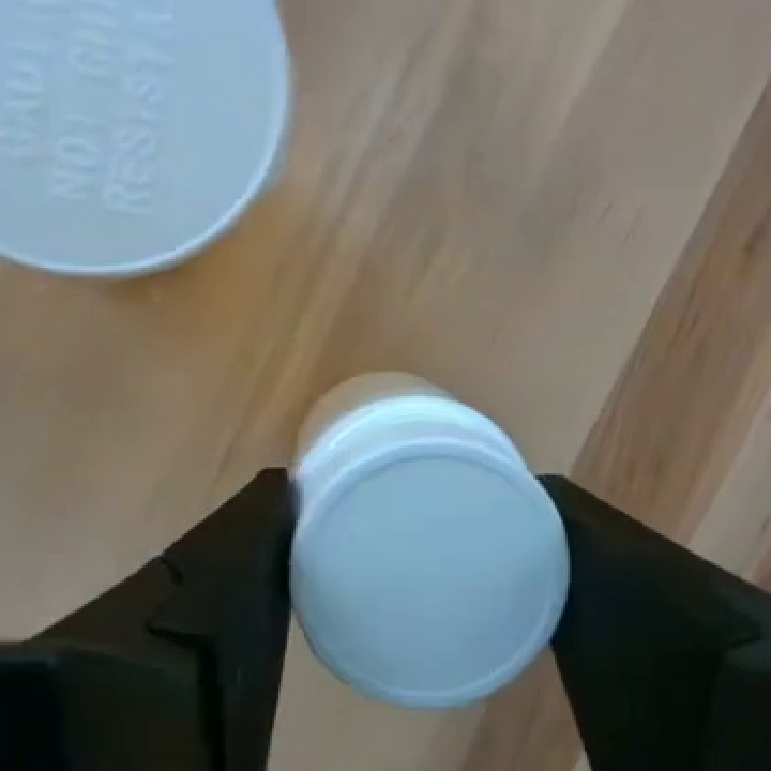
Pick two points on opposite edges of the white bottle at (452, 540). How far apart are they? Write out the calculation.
Real span ≈ 3.4 cm
Edge pixels: (294, 540), (564, 540)
Span in pixels = 564 − 294 = 270 px
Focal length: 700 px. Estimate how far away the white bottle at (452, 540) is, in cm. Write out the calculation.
Distance from the camera = focal length × real span / span in pixels = 700 × 3.4 / 270 = 8.8 cm
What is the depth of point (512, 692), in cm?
17.2
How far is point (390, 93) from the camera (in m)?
0.146
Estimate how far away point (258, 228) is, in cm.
14.2
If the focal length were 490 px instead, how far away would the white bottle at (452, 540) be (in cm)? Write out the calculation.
Distance from the camera = focal length × real span / span in pixels = 490 × 3.4 / 270 = 6.2 cm
